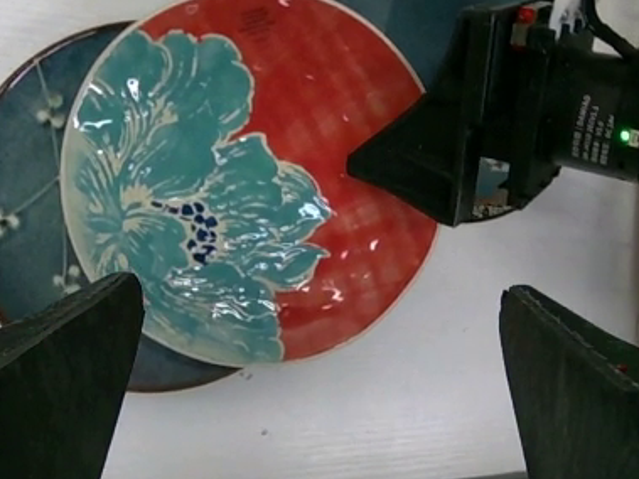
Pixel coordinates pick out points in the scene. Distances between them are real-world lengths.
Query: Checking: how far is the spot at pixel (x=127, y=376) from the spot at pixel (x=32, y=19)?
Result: The spot at pixel (x=127, y=376) and the spot at pixel (x=32, y=19) are 30.0cm apart.
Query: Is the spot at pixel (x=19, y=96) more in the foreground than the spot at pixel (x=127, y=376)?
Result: no
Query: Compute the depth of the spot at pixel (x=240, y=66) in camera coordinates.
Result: From the viewpoint of this photo, the spot at pixel (x=240, y=66) is 37.2cm away.
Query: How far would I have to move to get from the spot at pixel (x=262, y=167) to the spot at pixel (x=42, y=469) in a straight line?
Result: A string stretched from the spot at pixel (x=262, y=167) to the spot at pixel (x=42, y=469) would measure 29.3cm.
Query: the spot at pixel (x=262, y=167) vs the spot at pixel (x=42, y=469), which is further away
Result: Between the spot at pixel (x=262, y=167) and the spot at pixel (x=42, y=469), the greater distance from the camera belongs to the spot at pixel (x=262, y=167).
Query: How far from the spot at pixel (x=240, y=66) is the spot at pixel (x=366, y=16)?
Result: The spot at pixel (x=366, y=16) and the spot at pixel (x=240, y=66) sit about 10.2cm from each other.
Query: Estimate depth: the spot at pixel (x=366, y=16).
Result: The camera is separated from the spot at pixel (x=366, y=16) by 42.3cm.
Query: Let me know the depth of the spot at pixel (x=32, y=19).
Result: The spot at pixel (x=32, y=19) appears at a camera distance of 37.4cm.
